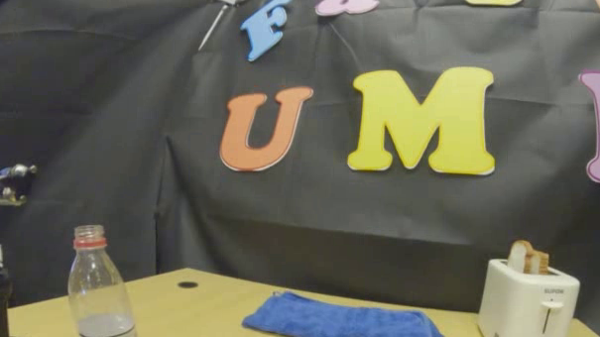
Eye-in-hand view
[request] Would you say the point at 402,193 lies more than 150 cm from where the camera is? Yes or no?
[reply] no
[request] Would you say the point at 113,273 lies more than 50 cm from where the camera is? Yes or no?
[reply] no
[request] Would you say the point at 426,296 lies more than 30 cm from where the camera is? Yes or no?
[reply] yes
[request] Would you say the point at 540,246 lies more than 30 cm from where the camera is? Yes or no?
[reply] yes
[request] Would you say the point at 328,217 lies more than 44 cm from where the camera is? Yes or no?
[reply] yes
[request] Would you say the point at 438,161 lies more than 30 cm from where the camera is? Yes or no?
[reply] yes
